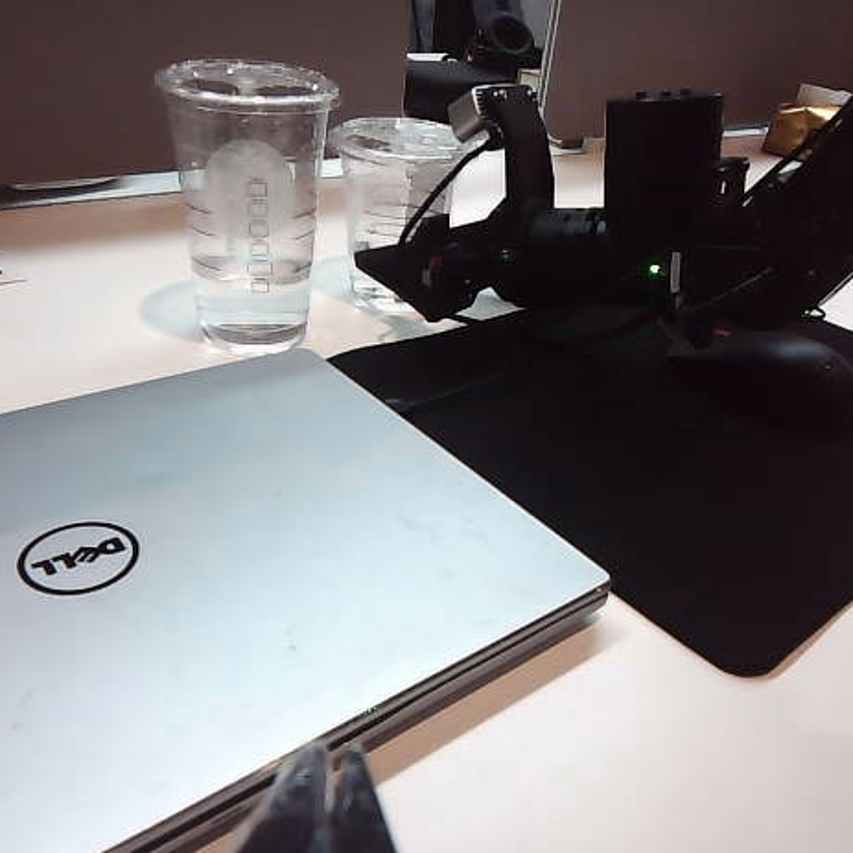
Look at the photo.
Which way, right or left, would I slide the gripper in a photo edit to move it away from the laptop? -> right
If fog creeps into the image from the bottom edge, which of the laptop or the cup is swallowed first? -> the laptop
